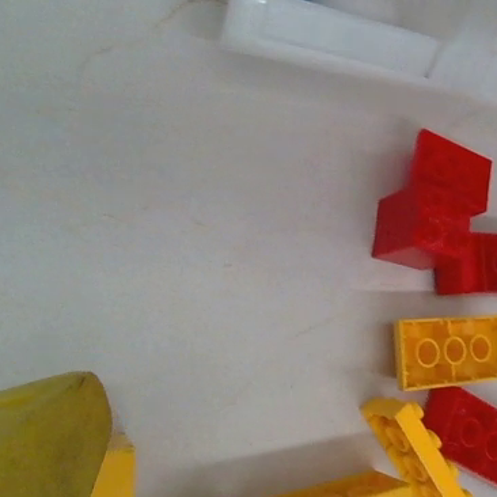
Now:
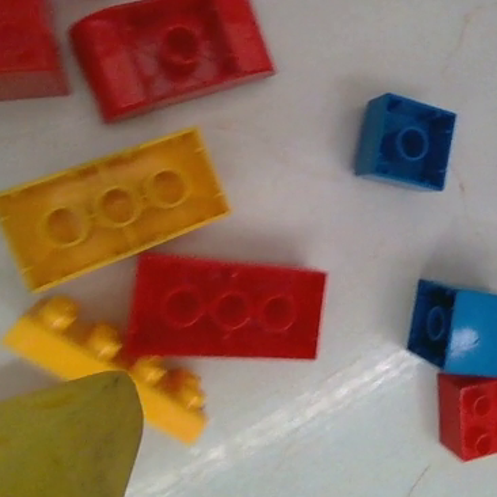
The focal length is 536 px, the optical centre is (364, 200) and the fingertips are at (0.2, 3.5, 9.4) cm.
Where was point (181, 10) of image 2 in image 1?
out of view
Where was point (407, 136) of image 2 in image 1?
out of view
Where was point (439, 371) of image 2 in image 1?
out of view
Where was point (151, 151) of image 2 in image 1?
[478, 322]
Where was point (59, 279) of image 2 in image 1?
[417, 386]
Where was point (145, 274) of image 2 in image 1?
[457, 402]
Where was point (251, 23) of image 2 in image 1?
out of view
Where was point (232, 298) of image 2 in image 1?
[496, 437]
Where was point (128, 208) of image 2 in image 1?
[458, 353]
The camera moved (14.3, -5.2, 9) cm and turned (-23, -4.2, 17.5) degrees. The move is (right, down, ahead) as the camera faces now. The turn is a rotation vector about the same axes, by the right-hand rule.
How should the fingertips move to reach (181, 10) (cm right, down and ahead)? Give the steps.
Same point in image 1: out of view, so can't triangulate
Depth by eye ≈ 17.5 cm
Right of the camera = (x − centre x) × depth ÷ focal length = (181 − 364) × 17.5 ÷ 536 = -6.0 cm
Down from the camera = (y − centre y) × depth ÷ focal length = (10 − 200) × 17.5 ÷ 536 = -6.2 cm
Offset = (right, down, depth) − fingertips = (-6.0, -6.2, 17.5) − (0.2, 3.5, 9.4) = (-6.2, -9.7, 8.1) cm
Between the fingers? no
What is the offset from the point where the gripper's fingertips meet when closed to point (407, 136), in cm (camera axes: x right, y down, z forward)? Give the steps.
Same point in image 1: out of view, so can't triangulate
Depth by eye ≈ 20.6 cm
Right of the camera = (x − centre x) × depth ÷ focal length = (407 − 364) × 20.6 ÷ 536 = 1.7 cm
Down from the camera = (y − centre y) × depth ÷ focal length = (136 − 200) × 20.6 ÷ 536 = -2.5 cm
Offset = (right, down, depth) − fingertips = (1.7, -2.5, 20.6) − (0.2, 3.5, 9.4) = (1.5, -6.0, 11.2) cm
Between the fingers? no
